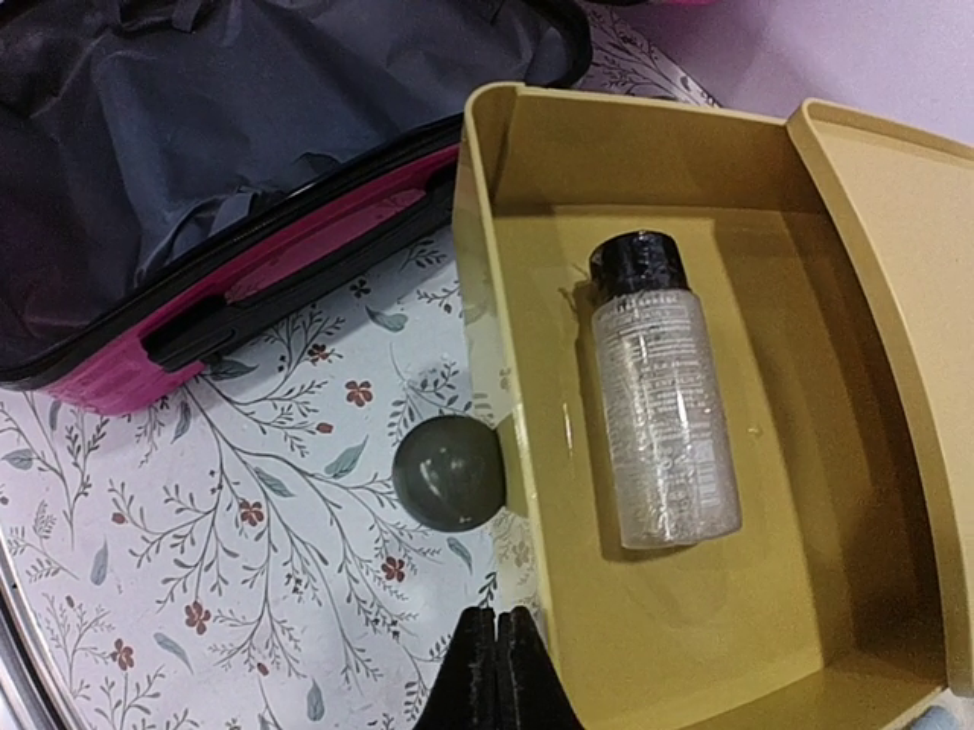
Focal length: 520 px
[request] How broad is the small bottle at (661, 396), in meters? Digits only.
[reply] 0.033
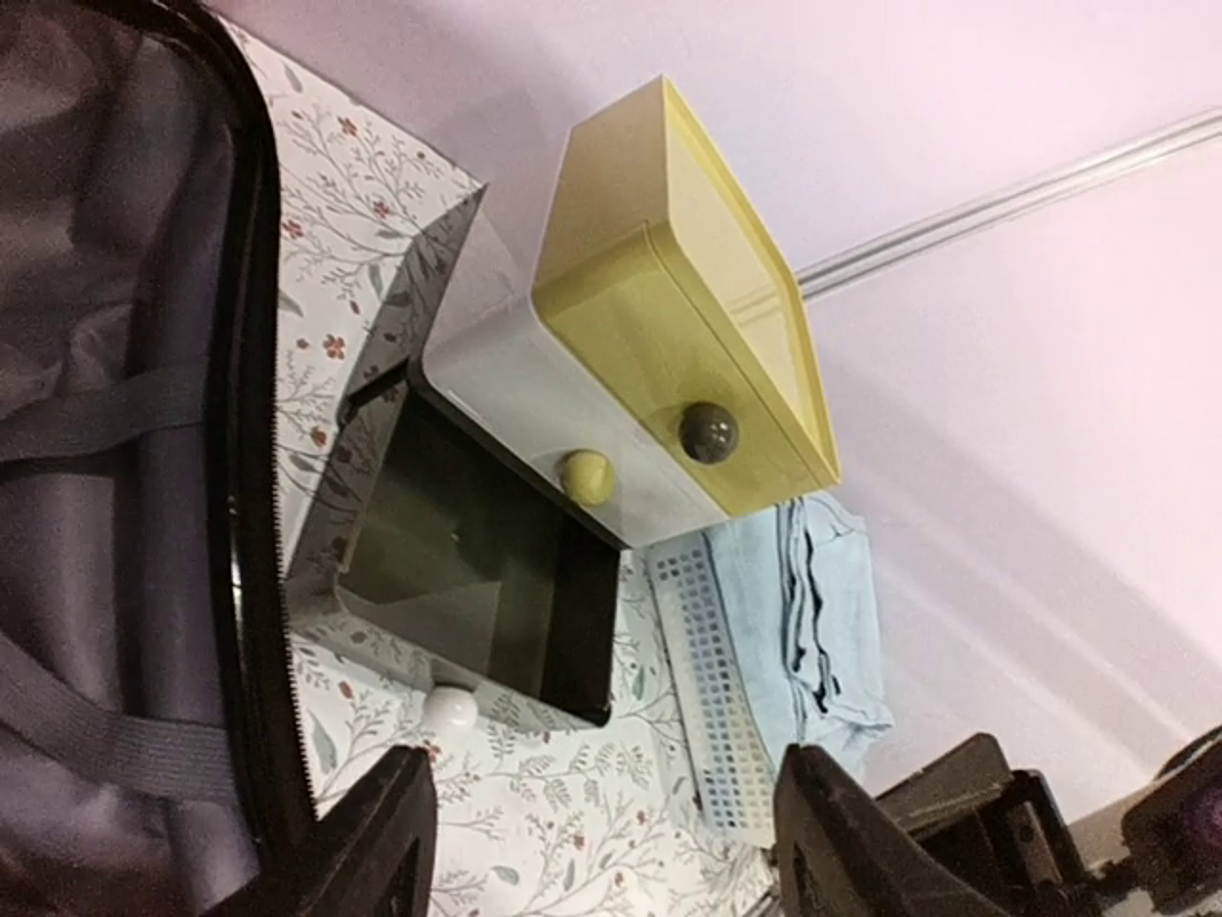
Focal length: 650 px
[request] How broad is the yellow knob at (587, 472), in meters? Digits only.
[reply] 0.026
